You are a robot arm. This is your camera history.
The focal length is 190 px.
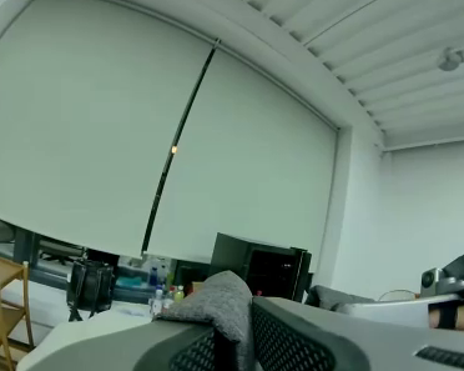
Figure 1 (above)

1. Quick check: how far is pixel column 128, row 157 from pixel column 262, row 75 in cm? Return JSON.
{"result_cm": 137}
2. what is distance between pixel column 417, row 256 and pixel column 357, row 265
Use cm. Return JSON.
{"result_cm": 88}
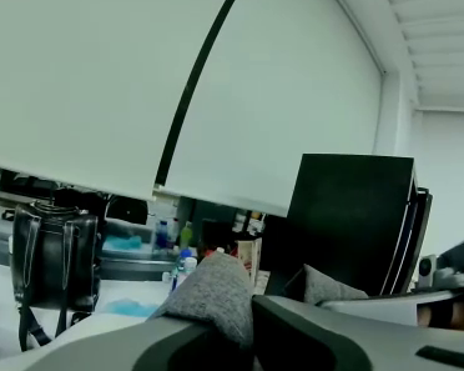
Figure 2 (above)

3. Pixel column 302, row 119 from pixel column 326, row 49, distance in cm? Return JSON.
{"result_cm": 56}
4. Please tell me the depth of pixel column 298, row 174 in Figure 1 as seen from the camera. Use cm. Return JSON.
{"result_cm": 175}
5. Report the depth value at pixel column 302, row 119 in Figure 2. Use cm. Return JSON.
{"result_cm": 92}
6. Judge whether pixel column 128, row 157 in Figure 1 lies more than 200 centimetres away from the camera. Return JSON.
{"result": false}
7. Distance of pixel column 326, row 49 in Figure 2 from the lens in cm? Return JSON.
{"result_cm": 97}
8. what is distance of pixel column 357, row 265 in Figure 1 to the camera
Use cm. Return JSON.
{"result_cm": 189}
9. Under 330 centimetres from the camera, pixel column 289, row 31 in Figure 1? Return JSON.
{"result": true}
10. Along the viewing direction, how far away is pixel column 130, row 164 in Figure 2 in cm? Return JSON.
{"result_cm": 55}
